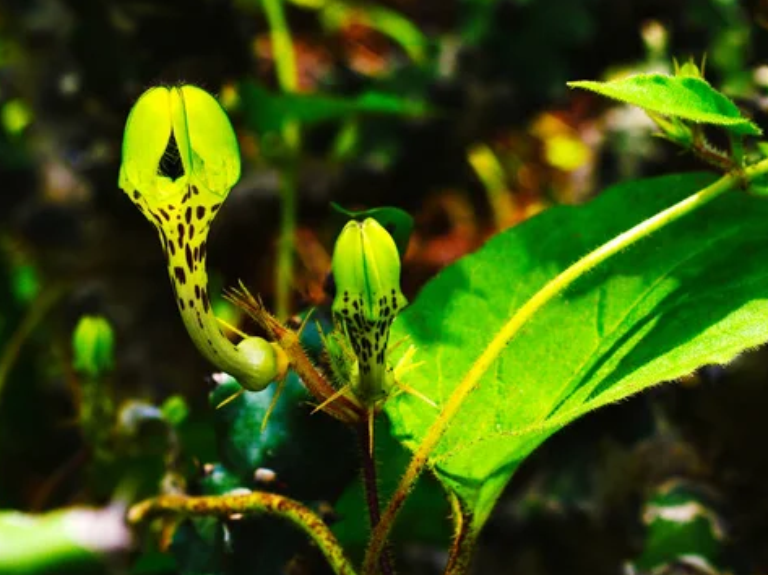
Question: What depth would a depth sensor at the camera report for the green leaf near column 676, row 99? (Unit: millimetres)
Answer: 148

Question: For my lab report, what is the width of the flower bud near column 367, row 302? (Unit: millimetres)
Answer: 7

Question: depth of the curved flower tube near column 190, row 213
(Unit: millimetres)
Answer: 151

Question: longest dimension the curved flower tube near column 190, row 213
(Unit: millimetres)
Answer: 31

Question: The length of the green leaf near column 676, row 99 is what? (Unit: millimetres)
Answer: 19

